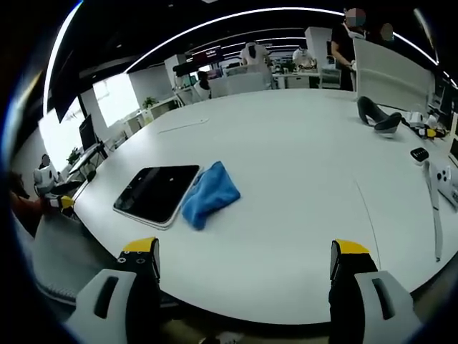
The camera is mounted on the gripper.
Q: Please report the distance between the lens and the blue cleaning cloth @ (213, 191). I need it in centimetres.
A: Looks like 23.9 centimetres.
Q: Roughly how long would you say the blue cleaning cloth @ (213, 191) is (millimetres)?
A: Estimated 104 millimetres.
